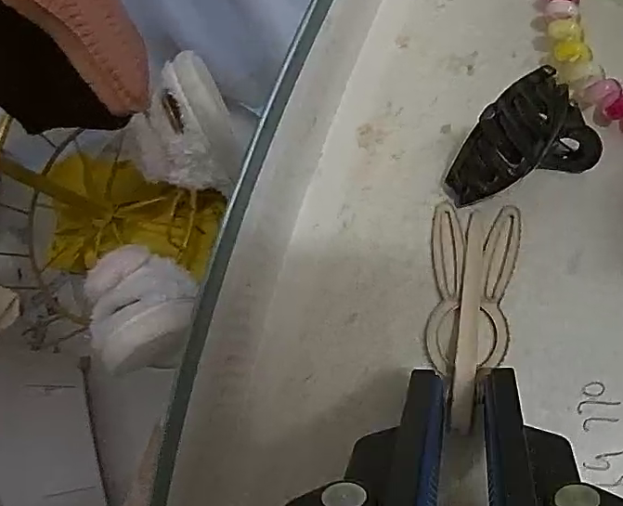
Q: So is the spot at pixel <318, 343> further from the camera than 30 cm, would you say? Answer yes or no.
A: no
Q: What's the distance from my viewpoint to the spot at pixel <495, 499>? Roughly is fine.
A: The camera is 8 cm from the spot at pixel <495, 499>.
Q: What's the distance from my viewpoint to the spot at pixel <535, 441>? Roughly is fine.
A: Maybe 9 cm.
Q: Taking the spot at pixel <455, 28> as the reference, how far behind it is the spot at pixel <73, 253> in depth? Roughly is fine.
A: About 61 cm.
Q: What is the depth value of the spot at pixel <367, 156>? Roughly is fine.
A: It's about 15 cm away.
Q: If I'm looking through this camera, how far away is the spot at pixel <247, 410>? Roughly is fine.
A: Looks like 14 cm.
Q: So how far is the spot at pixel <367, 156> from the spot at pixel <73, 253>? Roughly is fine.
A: About 71 cm, straight-line.
